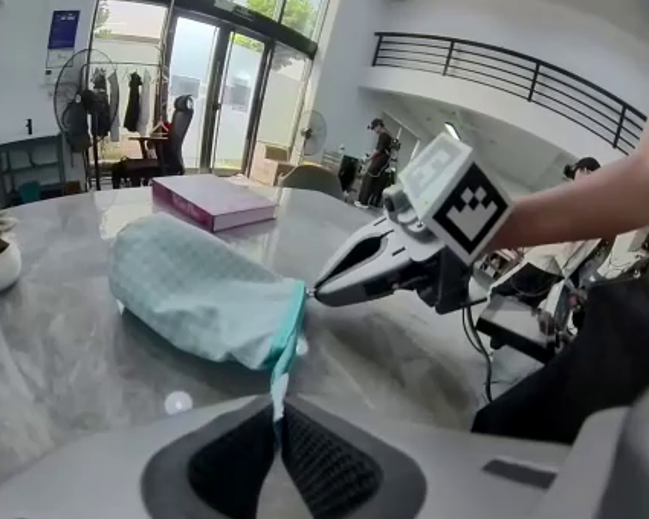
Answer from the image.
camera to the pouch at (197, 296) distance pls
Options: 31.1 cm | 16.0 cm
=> 16.0 cm
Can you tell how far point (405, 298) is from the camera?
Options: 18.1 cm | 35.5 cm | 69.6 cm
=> 35.5 cm
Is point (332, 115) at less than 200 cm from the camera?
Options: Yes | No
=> No
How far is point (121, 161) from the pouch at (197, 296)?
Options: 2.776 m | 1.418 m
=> 2.776 m
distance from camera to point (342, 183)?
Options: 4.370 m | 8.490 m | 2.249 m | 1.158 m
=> 4.370 m
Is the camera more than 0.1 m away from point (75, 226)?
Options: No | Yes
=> Yes
